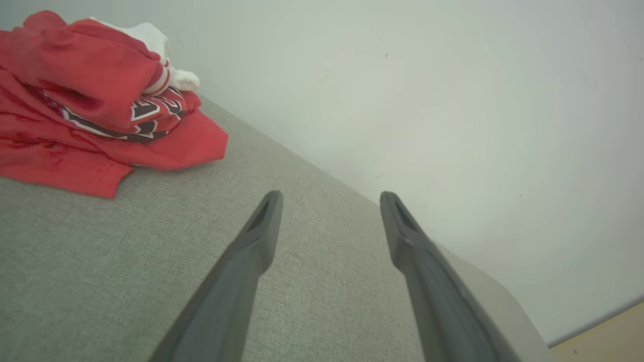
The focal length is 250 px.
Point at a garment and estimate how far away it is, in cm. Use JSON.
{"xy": [90, 101], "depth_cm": 16.1}
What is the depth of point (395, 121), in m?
0.607
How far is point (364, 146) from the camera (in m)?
0.639
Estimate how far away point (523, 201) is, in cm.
71.0
